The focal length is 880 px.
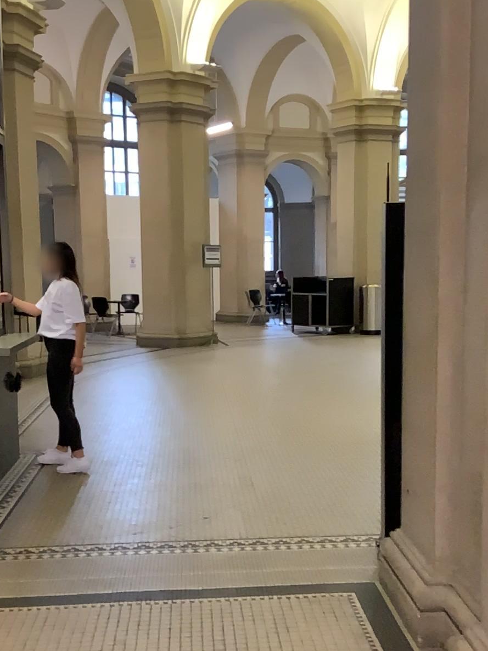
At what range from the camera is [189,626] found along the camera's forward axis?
11.9 feet

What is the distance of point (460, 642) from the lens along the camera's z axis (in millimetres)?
2888

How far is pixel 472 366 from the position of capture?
10.8 feet

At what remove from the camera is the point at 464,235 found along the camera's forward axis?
3355 millimetres

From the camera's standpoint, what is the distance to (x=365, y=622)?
3.65m

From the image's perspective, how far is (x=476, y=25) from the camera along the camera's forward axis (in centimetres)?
323

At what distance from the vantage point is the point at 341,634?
11.6ft

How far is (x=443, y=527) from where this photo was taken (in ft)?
11.6

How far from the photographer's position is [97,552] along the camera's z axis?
4522 millimetres

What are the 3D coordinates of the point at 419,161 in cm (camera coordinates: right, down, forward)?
(73, -68, 367)
